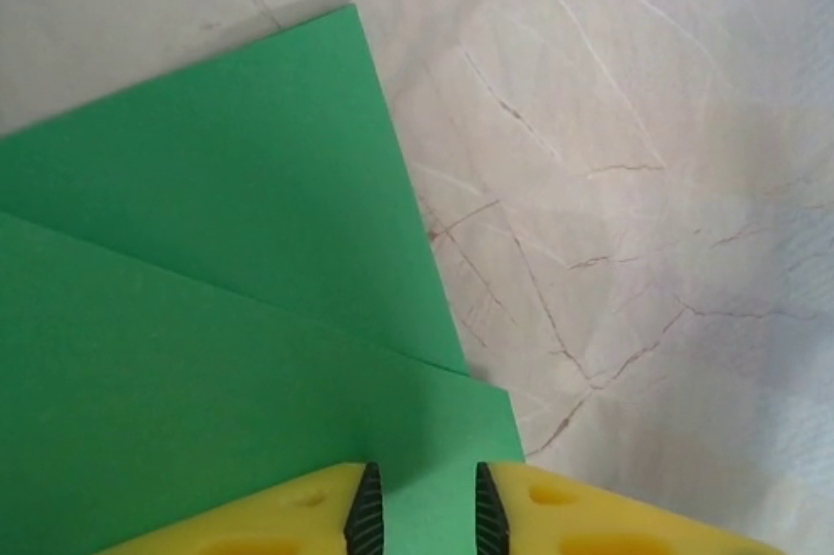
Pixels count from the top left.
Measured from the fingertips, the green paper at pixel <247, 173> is 5.1 cm away.
